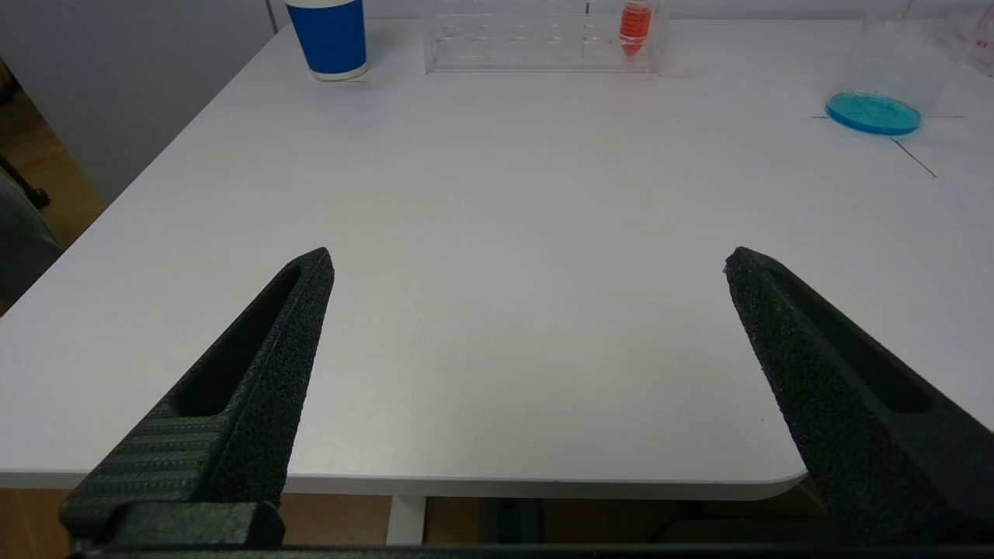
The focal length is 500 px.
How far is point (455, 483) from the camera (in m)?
0.213
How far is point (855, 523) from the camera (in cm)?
7.4
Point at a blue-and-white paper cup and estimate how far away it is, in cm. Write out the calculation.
Pixel: (343, 45)
Edges: (300, 41), (364, 35)
Apparent size = √((364 - 300)² + (41 - 35)²) = 64 px
Real size ≈ 6.1 cm
Distance from the camera = focal length × real size / apparent size = 500 × 6.1 / 64 = 47.7 cm
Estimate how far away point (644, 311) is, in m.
0.279
